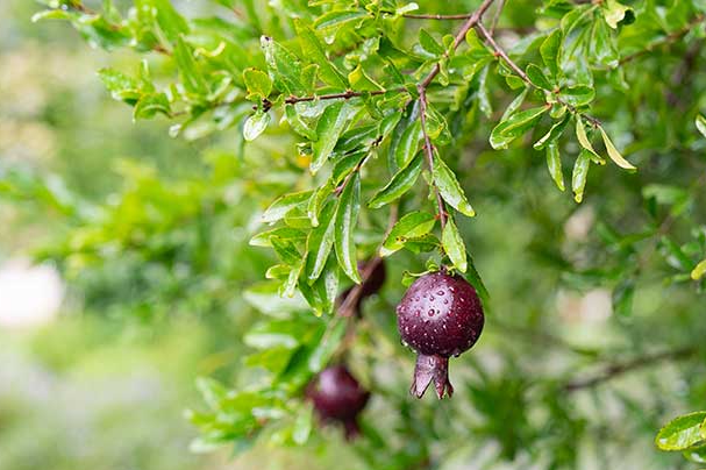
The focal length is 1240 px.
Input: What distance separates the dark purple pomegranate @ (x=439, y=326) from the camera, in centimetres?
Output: Approx. 56.0 centimetres.
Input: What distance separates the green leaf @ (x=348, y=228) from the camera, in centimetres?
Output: Approx. 57.6 centimetres.
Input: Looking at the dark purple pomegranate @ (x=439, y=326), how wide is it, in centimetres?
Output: Approx. 3.8 centimetres.
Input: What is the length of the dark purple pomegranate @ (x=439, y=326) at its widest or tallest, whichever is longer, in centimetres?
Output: Approx. 5.7 centimetres.
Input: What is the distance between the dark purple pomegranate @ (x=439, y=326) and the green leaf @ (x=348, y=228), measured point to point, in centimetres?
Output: Approx. 6.4 centimetres.
